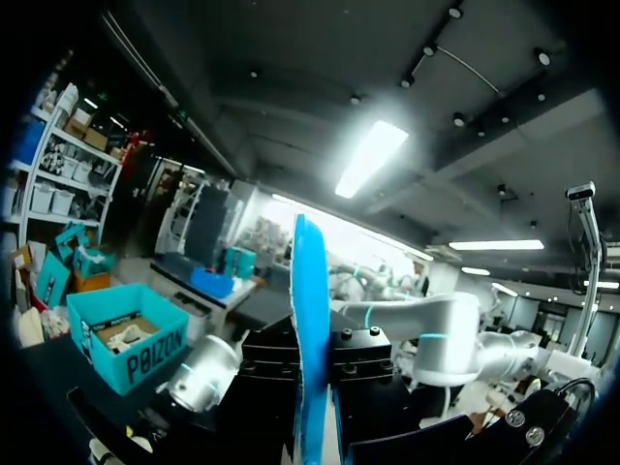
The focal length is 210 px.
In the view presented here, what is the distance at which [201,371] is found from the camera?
32.5cm

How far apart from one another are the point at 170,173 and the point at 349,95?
3.951m

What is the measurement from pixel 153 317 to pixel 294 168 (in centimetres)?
453.9

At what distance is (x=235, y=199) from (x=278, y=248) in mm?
3062

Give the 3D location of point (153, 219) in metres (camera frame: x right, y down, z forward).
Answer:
(-3.461, -0.399, 3.352)

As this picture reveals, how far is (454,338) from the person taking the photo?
0.857ft

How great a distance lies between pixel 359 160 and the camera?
217.5 centimetres

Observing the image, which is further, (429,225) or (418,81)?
(429,225)

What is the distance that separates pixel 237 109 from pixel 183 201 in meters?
2.228

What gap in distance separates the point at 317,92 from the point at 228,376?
113.61 inches

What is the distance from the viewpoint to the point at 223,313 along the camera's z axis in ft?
4.192

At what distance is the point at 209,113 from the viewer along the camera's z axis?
110.63 inches

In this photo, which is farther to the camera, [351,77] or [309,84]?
[309,84]

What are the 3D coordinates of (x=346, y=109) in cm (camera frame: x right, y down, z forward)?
(40.5, -170.3, 232.2)

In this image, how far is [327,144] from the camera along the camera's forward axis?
327.4cm

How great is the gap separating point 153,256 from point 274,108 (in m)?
3.865

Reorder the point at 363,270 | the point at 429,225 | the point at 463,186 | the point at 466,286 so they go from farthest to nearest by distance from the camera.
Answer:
1. the point at 466,286
2. the point at 429,225
3. the point at 463,186
4. the point at 363,270

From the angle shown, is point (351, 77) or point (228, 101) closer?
point (351, 77)

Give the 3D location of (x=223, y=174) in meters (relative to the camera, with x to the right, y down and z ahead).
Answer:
(-2.501, -1.711, 4.963)

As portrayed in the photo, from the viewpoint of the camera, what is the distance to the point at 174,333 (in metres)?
0.535

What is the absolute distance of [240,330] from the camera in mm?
1243

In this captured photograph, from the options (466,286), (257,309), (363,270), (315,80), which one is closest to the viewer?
(363,270)

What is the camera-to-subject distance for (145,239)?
3204mm
